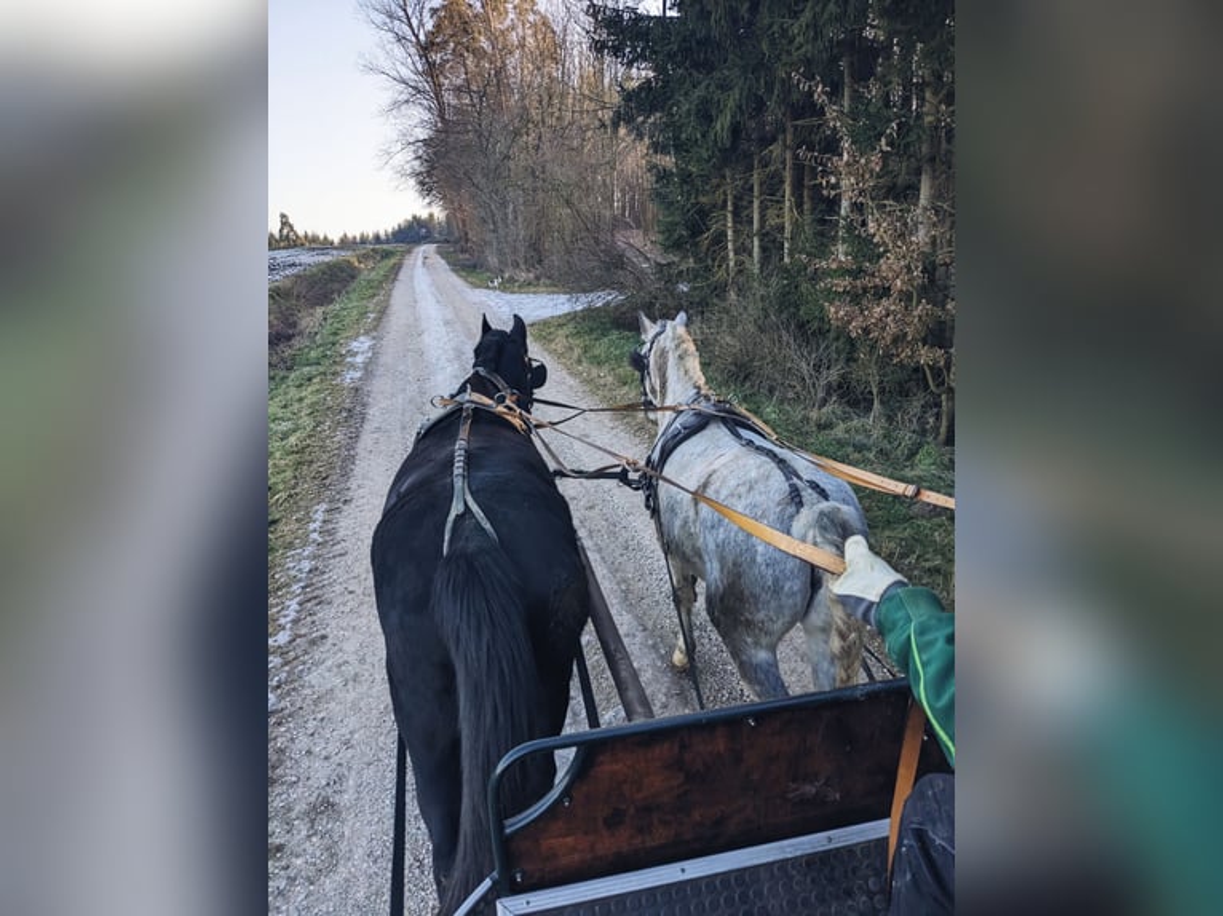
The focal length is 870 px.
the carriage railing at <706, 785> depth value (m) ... 1.89
